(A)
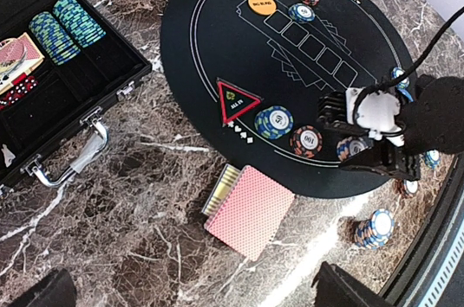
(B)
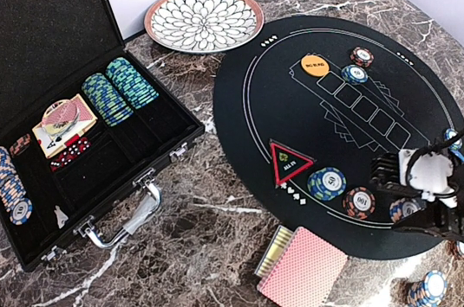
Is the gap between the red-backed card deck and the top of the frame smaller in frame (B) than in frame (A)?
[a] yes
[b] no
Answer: b
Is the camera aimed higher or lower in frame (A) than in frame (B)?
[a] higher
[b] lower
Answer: b
